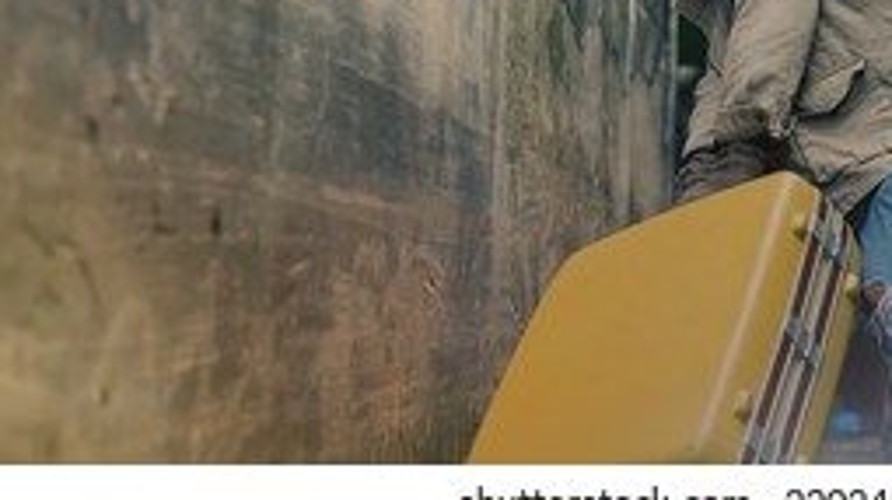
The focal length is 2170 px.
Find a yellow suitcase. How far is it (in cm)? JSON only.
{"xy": [687, 340], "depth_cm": 283.4}
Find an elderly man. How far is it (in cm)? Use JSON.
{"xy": [837, 89], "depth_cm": 348.3}
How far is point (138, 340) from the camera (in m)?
2.505
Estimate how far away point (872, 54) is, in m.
3.522
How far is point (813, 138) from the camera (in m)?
3.501
